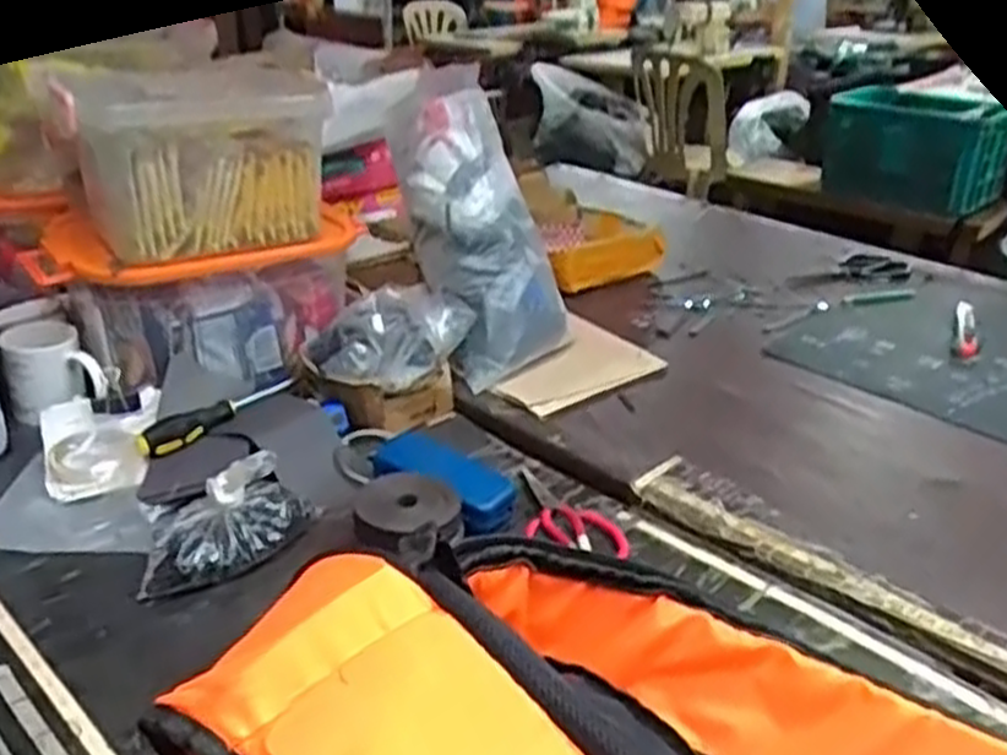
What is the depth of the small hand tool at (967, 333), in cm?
132.1
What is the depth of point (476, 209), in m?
1.125
